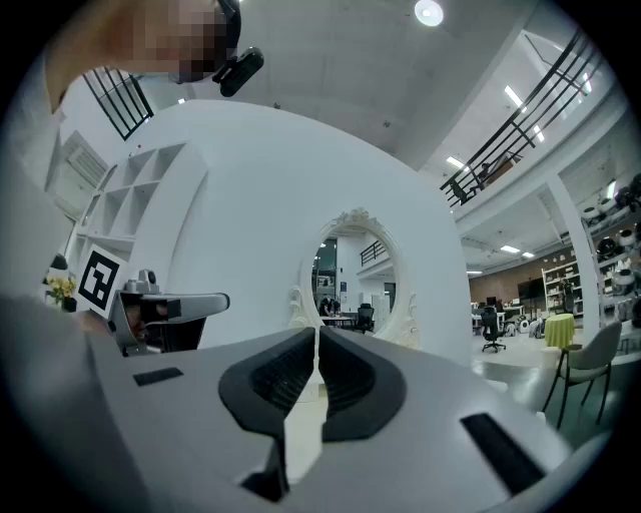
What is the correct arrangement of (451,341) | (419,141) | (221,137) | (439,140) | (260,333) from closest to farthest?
(260,333)
(451,341)
(221,137)
(439,140)
(419,141)

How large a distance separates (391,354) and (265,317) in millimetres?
647

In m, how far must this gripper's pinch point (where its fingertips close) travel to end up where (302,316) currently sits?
0.545

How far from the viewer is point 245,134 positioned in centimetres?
94.0

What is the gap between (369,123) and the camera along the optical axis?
3235 millimetres

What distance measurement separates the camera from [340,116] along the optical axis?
3158 mm

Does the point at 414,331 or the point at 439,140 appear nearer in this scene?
the point at 414,331

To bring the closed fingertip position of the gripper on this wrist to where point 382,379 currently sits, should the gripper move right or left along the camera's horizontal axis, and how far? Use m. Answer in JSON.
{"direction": "right", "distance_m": 0.031}

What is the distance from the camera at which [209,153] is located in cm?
83.4

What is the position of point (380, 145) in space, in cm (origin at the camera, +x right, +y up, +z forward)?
(177.1, 328.7, 384.9)

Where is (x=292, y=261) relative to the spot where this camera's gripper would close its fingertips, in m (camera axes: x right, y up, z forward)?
(-0.128, 0.021, 0.596)

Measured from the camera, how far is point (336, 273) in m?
0.745

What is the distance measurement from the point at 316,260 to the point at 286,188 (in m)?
0.454

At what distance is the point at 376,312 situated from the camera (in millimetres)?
714

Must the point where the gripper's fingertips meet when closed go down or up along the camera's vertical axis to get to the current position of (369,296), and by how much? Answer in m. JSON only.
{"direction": "down", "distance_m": 0.161}

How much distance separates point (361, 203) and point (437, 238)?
58.4 cm

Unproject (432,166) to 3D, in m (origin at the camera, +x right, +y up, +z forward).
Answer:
(3.542, 2.802, 3.818)

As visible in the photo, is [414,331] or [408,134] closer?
[414,331]

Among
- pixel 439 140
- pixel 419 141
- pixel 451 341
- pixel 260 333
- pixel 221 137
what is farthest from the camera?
pixel 419 141

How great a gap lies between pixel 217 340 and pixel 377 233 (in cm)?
94.3

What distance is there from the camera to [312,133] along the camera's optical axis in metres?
1.047

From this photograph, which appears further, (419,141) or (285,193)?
(419,141)

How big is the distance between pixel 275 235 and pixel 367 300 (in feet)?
1.834

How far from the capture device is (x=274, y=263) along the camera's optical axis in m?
0.686

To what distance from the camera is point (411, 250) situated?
0.785 m

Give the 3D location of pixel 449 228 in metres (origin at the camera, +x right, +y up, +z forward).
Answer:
(0.973, 0.192, 0.947)

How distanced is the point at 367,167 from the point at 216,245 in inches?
42.15
